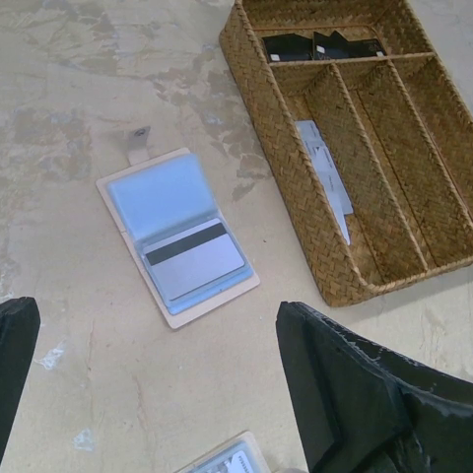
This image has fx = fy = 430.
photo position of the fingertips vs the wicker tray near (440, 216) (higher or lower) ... Lower.
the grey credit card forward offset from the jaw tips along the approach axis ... 6.9 in.
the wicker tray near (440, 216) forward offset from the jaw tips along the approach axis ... 9.9 in.
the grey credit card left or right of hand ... Right.
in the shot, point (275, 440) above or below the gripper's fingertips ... Below.
